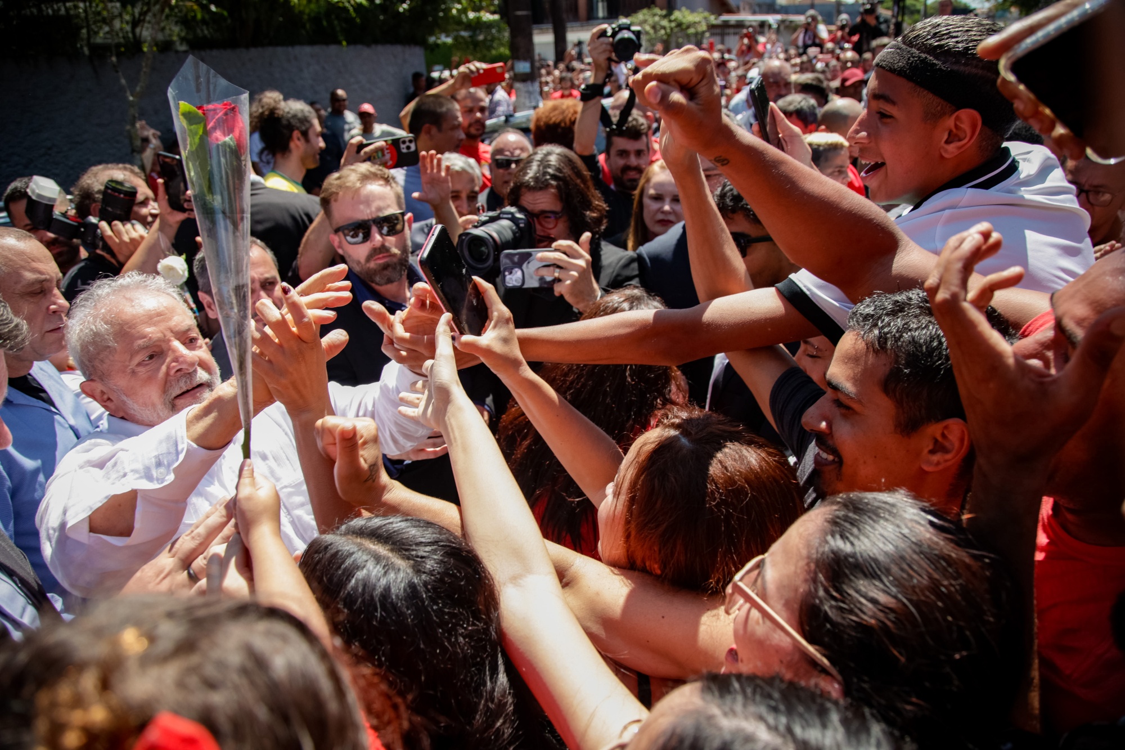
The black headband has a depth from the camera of 1.23 metres.
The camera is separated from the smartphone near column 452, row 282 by 1.36 metres.
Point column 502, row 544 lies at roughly 1.09 metres from the camera.
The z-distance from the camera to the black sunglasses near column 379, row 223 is 2.08 metres.
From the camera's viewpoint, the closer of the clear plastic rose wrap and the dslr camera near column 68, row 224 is the clear plastic rose wrap.
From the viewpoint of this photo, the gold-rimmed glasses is 0.91 metres away.
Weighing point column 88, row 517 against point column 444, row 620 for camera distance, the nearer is point column 444, row 620.
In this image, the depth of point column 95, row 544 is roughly 1.30 metres.
